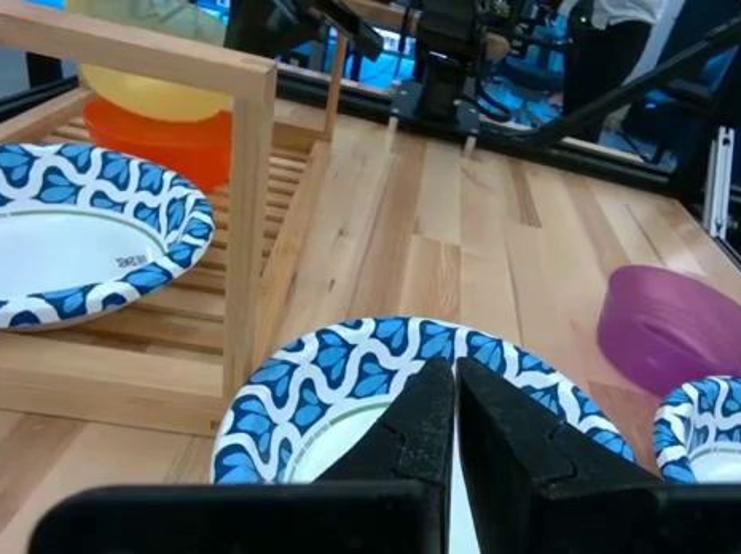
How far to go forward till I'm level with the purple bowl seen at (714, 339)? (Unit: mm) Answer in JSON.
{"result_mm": 256}

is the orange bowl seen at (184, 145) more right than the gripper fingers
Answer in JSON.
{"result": false}

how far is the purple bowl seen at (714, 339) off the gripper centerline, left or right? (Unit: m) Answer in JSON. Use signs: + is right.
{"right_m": 0.222}

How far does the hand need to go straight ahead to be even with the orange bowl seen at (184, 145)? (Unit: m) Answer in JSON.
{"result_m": 0.301}

